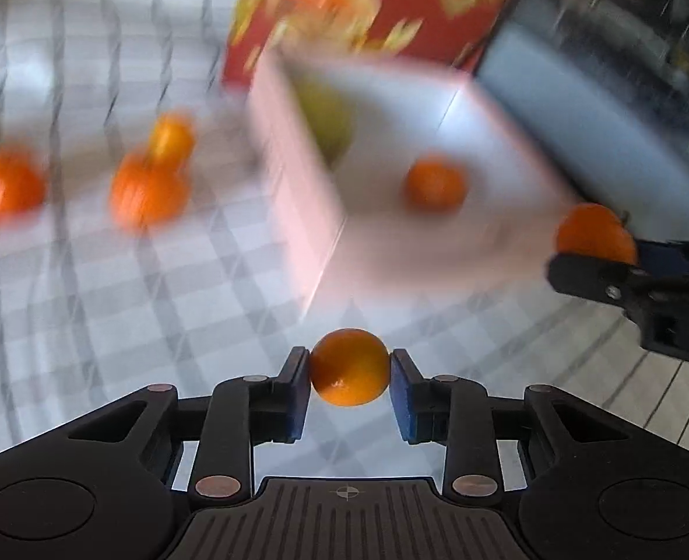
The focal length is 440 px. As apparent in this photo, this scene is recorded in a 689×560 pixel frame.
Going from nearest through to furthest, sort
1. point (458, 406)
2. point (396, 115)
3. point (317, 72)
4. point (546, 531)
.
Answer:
point (546, 531)
point (458, 406)
point (317, 72)
point (396, 115)

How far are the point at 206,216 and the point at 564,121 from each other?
345mm

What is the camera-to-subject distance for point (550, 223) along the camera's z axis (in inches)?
9.89

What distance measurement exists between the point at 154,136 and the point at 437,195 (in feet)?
0.653

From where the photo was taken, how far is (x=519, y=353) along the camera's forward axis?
0.265 metres

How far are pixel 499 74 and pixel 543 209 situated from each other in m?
0.205

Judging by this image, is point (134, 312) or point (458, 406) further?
point (134, 312)

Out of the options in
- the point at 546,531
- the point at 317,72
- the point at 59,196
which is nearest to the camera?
the point at 546,531

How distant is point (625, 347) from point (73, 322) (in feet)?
1.258

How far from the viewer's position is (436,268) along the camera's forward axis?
0.244 metres

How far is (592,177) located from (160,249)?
1.235 feet

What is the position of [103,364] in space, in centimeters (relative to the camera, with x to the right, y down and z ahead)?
(-11.4, 4.1, 18.2)

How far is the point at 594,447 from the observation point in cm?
6.6

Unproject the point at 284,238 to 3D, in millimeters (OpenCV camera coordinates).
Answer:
(-37, -25, 264)

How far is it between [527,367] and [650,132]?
0.246 metres

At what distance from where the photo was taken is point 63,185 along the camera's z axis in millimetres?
235

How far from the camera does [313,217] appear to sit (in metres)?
0.218

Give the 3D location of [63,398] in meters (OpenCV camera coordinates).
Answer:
(-0.128, 0.056, 0.165)

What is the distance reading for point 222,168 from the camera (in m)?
0.288

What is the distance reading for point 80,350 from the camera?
0.594ft

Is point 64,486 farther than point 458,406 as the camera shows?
No

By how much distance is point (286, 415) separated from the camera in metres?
0.101

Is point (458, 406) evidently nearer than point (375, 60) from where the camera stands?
Yes
